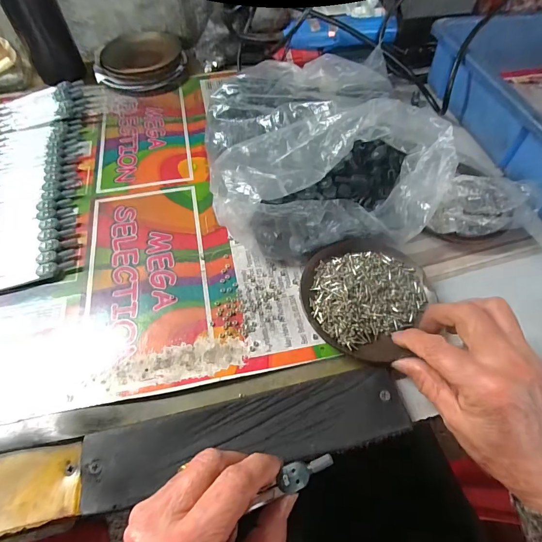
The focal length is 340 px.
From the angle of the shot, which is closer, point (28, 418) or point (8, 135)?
point (28, 418)

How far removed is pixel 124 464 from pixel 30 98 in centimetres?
48.3

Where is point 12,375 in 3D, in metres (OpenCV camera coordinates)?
(-0.201, 0.081, 0.268)

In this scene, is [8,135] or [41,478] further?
[8,135]

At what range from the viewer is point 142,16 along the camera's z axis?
520 mm

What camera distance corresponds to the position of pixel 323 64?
1.396 feet

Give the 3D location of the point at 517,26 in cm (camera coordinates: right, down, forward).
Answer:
(32.1, -31.9, 45.0)

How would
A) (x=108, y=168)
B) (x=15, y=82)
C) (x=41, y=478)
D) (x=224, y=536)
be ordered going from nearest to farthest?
(x=224, y=536) → (x=41, y=478) → (x=108, y=168) → (x=15, y=82)

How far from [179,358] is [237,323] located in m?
0.055

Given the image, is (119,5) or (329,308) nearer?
(329,308)

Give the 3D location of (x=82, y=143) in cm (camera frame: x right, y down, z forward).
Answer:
(-23.2, -15.6, 42.4)

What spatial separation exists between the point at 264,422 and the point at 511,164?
0.383 m

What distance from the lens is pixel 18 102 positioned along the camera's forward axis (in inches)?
18.17

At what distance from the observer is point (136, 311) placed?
306 millimetres

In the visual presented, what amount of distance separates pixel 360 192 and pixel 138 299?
0.251 meters

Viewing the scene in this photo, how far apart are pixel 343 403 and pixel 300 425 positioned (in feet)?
0.116

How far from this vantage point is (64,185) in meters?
0.380

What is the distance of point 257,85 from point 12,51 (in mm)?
378

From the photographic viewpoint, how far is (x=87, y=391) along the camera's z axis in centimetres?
26.1

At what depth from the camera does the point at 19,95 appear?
47.4 cm

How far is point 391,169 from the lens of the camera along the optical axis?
1.268 feet

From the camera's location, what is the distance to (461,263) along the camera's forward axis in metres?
0.339

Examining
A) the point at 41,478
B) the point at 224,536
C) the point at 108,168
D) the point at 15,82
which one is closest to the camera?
the point at 224,536
